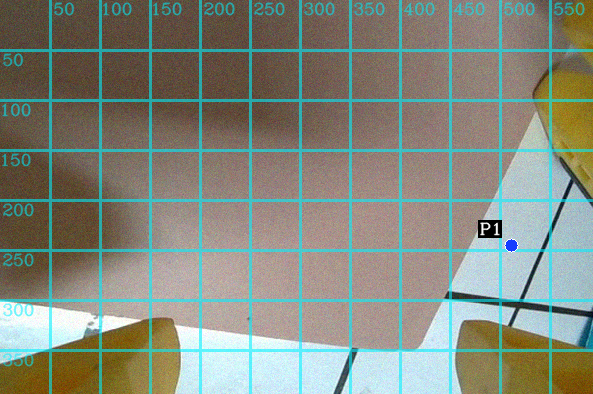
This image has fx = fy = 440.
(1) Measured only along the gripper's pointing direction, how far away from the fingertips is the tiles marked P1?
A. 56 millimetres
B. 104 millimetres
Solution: B.
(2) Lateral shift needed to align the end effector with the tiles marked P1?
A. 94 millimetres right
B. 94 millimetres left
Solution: A.
